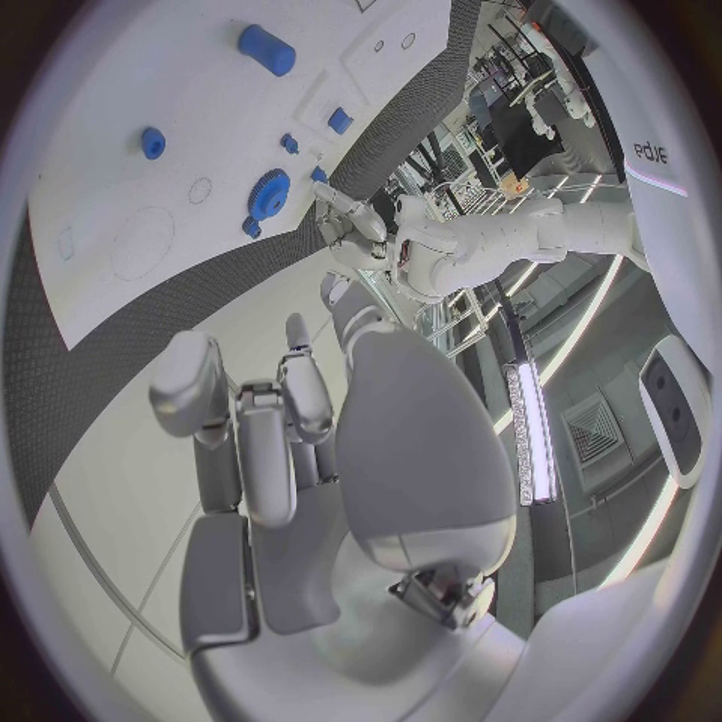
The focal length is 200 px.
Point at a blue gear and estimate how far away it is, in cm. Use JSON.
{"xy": [269, 194], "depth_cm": 20.8}
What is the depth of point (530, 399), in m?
0.508
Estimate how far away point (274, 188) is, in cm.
20.8
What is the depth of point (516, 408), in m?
0.537
